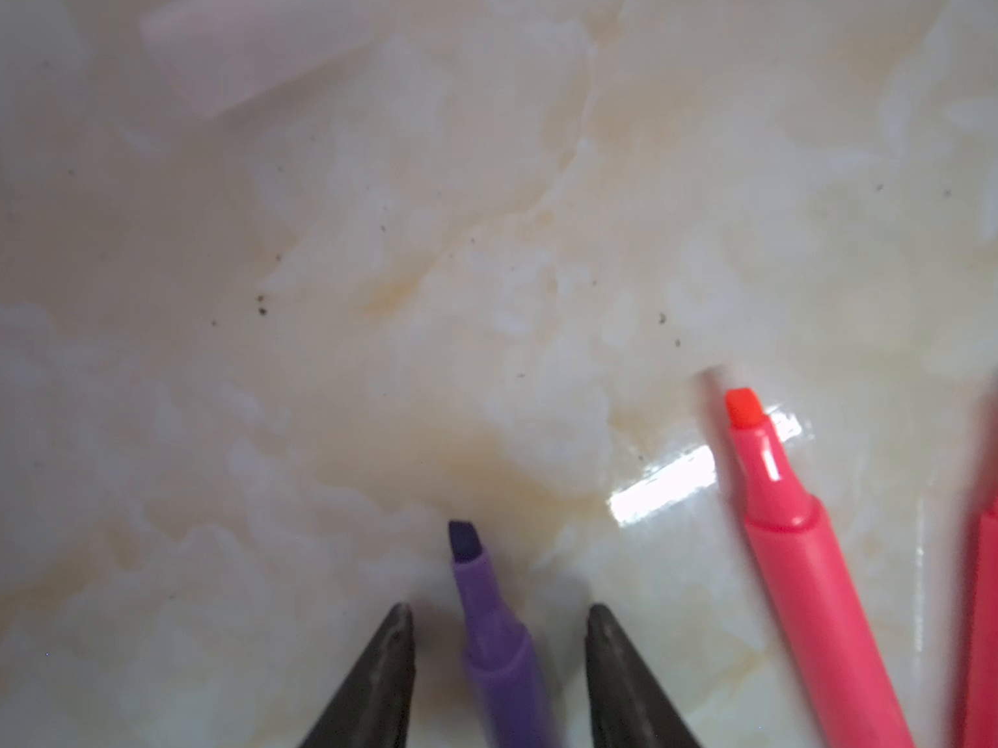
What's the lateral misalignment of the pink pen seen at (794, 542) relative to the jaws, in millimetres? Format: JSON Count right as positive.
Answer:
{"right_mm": 55}
